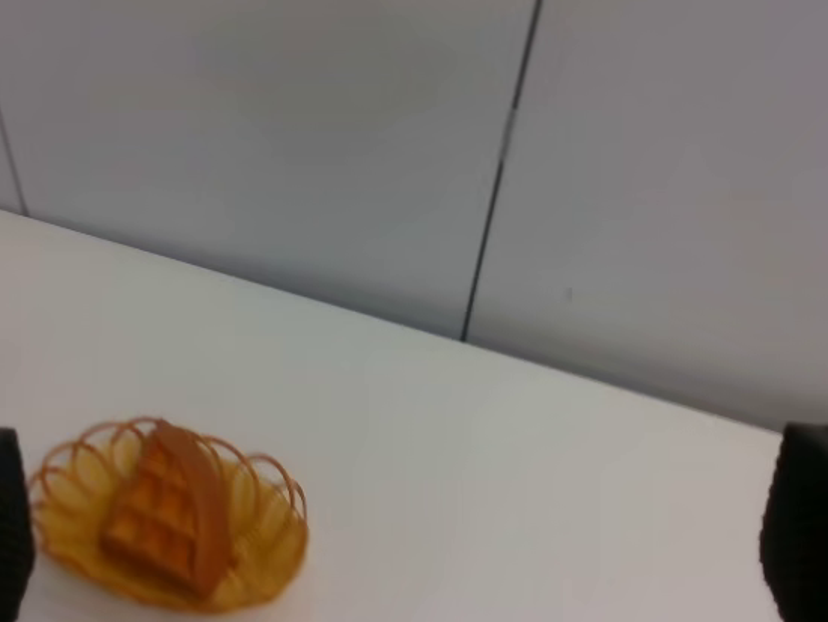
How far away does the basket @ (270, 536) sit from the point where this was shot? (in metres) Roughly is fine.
Estimated at 0.58 metres.
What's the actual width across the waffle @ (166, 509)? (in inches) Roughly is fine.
Approximately 3 inches.
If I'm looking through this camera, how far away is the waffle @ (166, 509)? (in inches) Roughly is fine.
It's roughly 22 inches from the lens.
